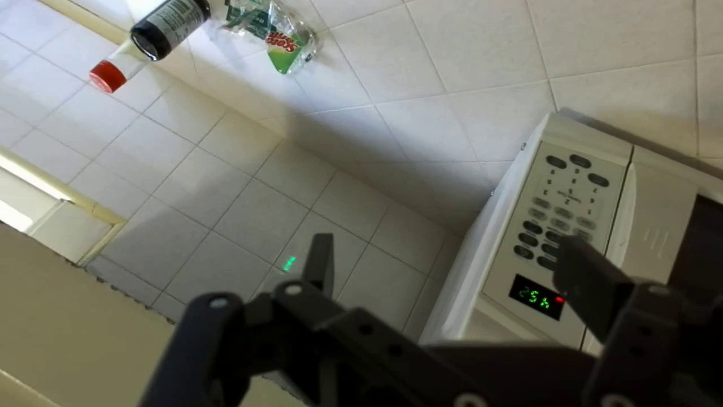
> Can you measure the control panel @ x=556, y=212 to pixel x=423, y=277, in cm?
34.0 cm.
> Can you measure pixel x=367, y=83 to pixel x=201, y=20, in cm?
23.3 cm.
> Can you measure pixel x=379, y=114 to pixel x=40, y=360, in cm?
41.9 cm.
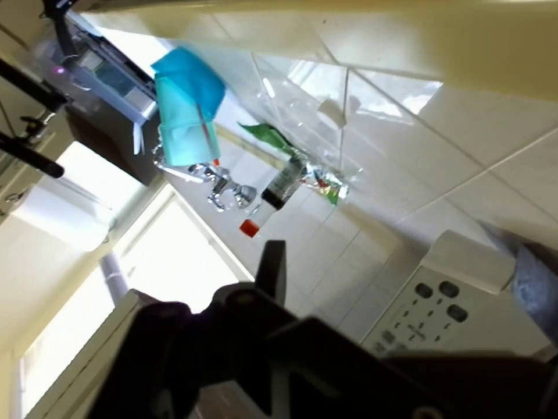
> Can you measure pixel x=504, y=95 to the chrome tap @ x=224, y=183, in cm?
104.8 cm.
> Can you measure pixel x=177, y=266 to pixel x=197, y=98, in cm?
84.6 cm.
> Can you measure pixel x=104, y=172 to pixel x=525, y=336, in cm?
165.2 cm.
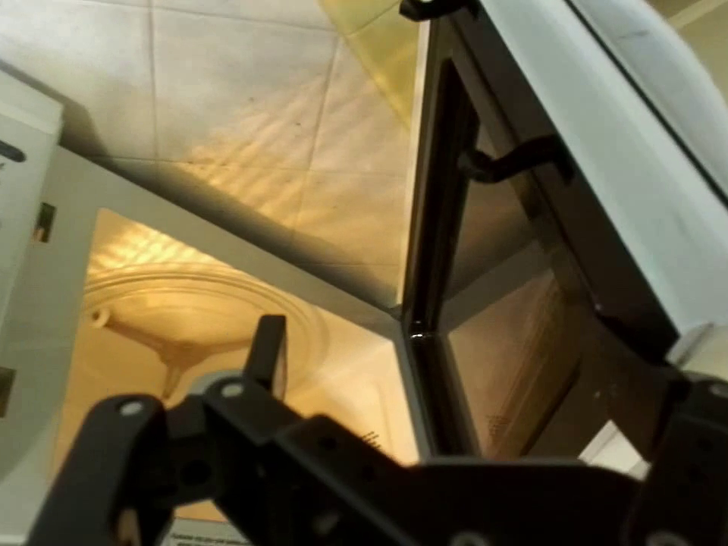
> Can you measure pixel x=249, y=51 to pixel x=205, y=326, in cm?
23.0 cm.
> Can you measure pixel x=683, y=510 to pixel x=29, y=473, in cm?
23.6 cm.
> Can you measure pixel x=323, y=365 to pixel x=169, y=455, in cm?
44.3 cm.
